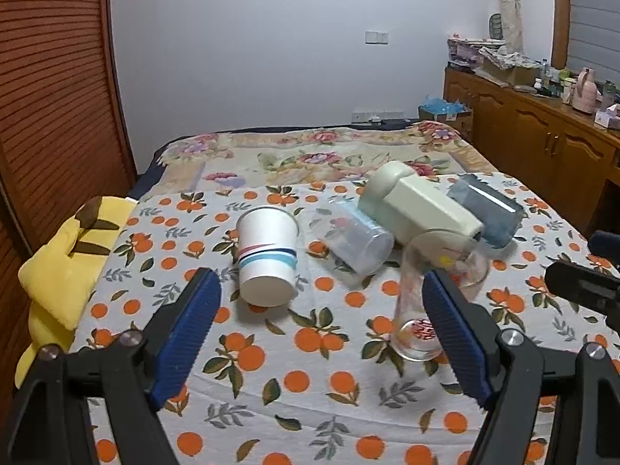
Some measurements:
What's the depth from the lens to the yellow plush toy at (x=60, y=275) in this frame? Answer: The depth is 14.6 inches.
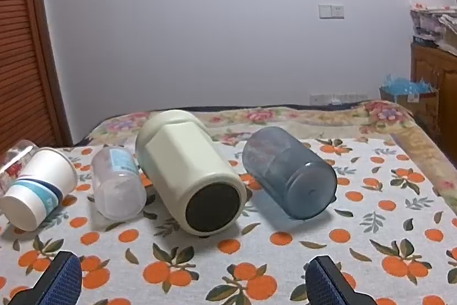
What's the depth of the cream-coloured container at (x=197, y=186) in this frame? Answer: The depth is 11.2 inches.
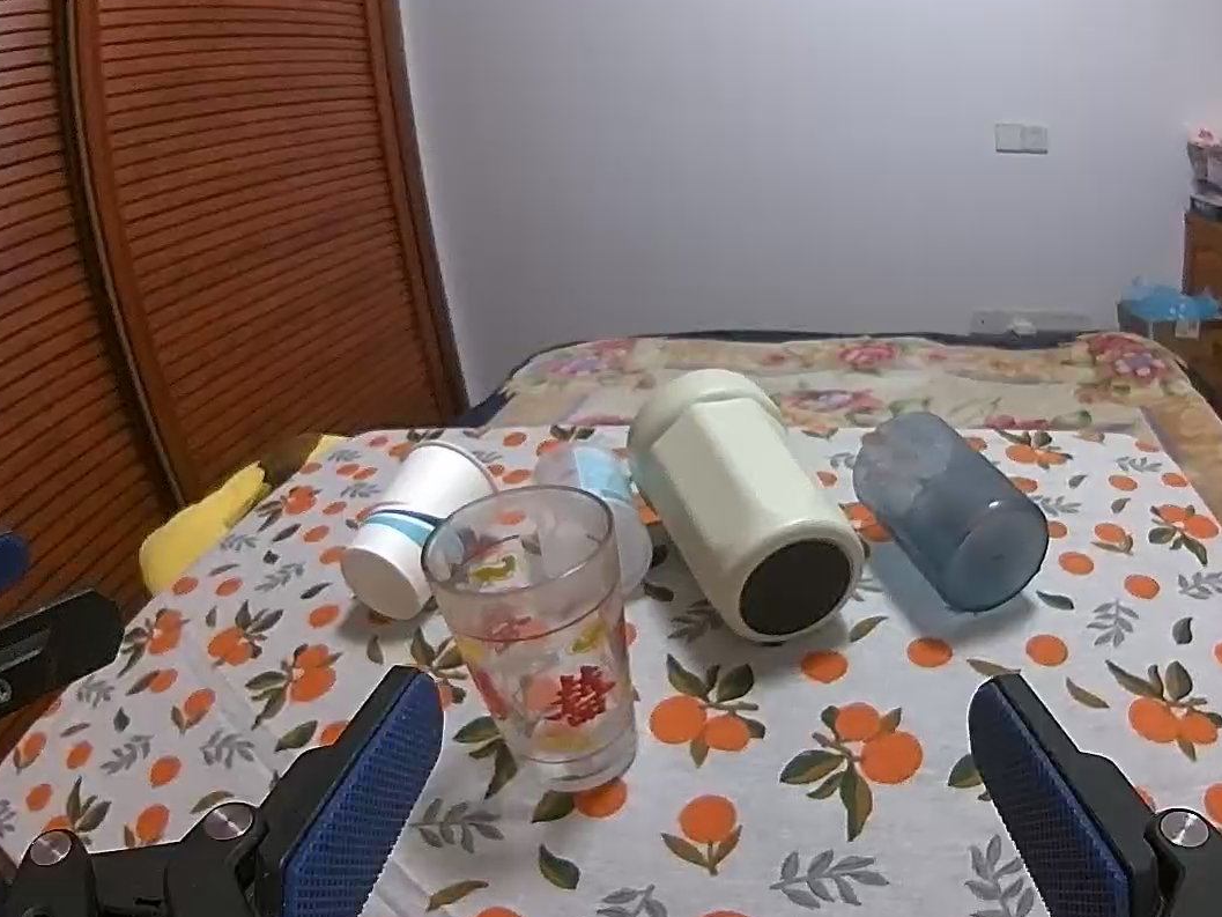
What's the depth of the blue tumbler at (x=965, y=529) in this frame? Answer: The depth is 11.8 inches.
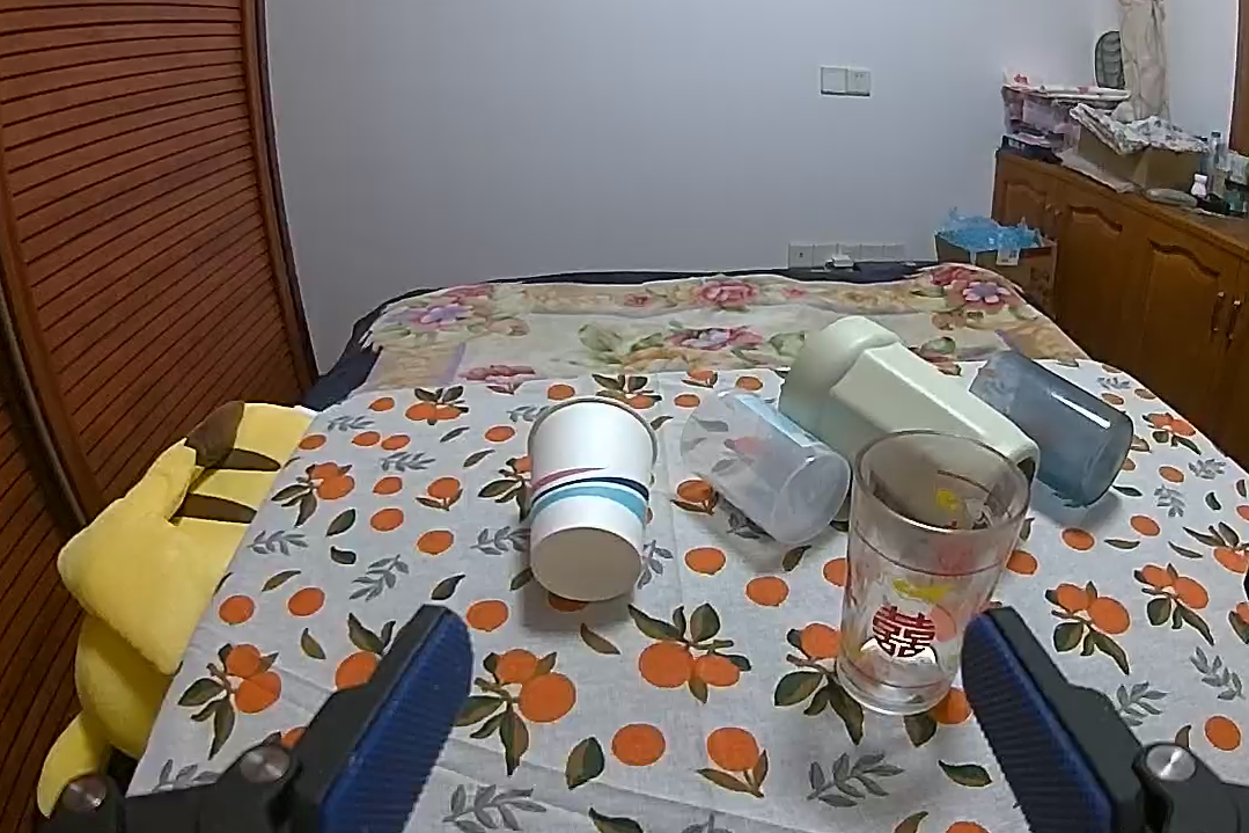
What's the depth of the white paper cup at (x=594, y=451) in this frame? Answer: The depth is 13.2 inches.
